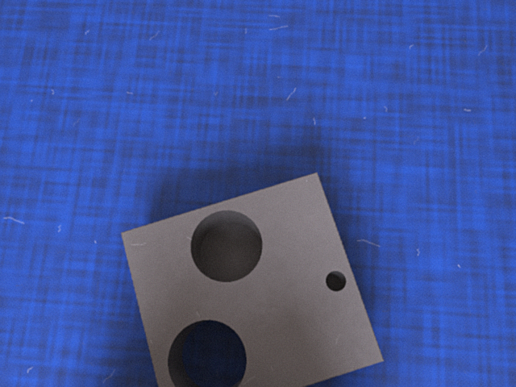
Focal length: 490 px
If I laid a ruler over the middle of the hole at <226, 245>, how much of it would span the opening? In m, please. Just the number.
0.043
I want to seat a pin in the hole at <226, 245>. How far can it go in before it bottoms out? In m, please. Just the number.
0.039
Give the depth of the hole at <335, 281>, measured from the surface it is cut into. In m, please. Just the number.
0.022
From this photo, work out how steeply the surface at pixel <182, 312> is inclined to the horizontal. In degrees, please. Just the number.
0
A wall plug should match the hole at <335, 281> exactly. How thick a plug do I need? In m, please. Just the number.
0.012
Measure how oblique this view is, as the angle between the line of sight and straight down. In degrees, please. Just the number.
14
